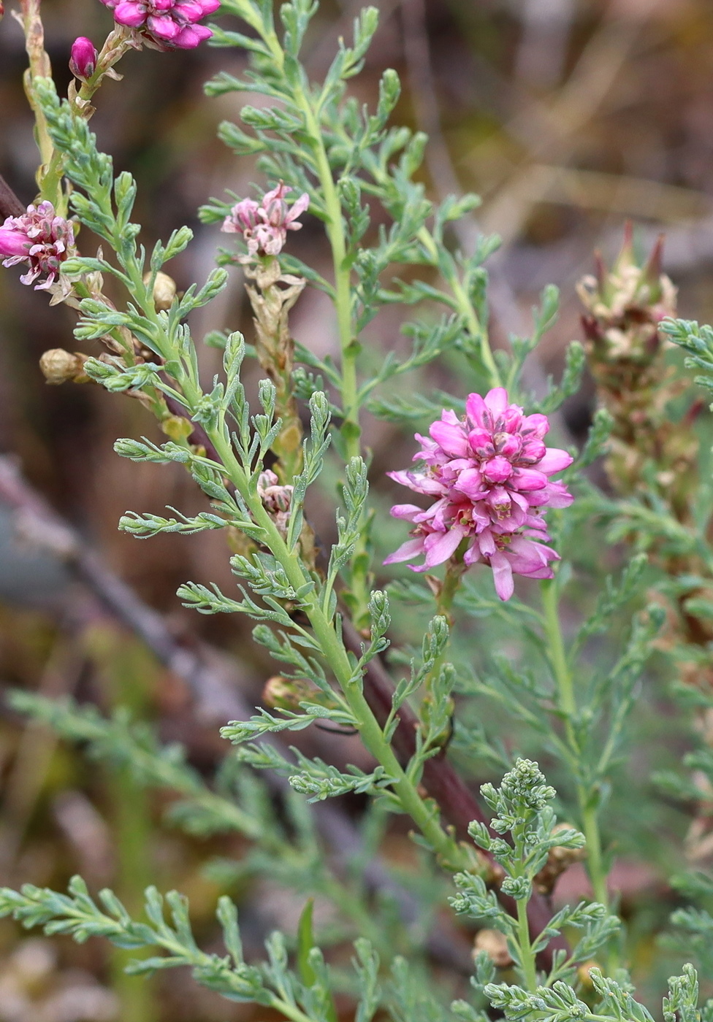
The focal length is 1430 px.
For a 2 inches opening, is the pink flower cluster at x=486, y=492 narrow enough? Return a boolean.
True

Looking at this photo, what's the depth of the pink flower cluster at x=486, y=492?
Its depth is about 14.7 centimeters.

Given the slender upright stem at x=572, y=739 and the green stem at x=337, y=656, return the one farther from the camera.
The slender upright stem lies farther out.

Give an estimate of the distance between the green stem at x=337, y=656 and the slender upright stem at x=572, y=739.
Just about 4.6 centimeters.

